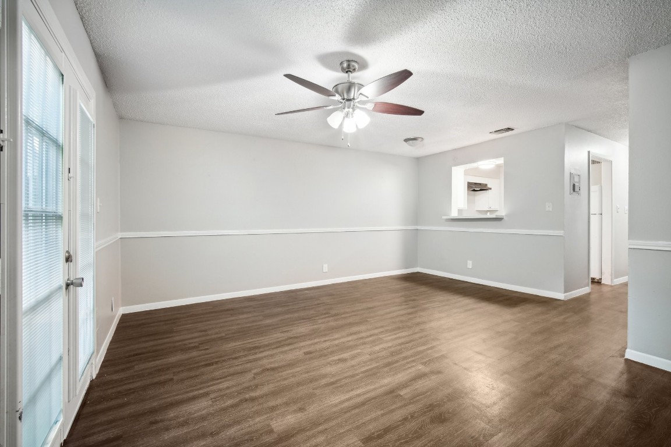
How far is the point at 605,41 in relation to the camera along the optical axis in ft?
6.81

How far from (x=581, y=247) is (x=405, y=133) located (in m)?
2.89

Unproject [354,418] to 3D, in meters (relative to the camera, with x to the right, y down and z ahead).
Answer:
(0.10, 1.06, 1.64)

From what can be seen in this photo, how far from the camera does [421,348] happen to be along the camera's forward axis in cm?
252

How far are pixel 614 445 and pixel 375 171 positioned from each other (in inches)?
183

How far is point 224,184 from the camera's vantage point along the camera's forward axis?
4.18 metres

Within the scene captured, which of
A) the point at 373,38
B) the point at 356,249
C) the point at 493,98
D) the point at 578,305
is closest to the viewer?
the point at 373,38

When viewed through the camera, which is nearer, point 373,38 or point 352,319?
point 373,38

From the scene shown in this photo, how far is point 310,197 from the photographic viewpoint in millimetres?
4879

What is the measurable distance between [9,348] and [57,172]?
0.83m

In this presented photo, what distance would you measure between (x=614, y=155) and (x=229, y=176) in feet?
19.2

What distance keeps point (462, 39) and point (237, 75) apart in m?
1.76

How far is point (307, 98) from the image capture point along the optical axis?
302cm

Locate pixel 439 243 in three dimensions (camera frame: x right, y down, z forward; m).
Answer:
(1.95, 0.38, 5.68)

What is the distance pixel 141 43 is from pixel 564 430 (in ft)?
11.4

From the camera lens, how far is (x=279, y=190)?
15.0ft

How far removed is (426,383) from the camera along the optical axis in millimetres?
1984

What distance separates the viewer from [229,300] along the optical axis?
4.04 metres

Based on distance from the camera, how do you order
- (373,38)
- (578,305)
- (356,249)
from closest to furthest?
1. (373,38)
2. (578,305)
3. (356,249)

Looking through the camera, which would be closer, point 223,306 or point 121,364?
point 121,364

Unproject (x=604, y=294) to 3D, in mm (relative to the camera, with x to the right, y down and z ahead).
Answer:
(3760, 990, 4238)

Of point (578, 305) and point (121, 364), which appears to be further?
point (578, 305)

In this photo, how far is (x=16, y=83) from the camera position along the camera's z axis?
0.94 meters
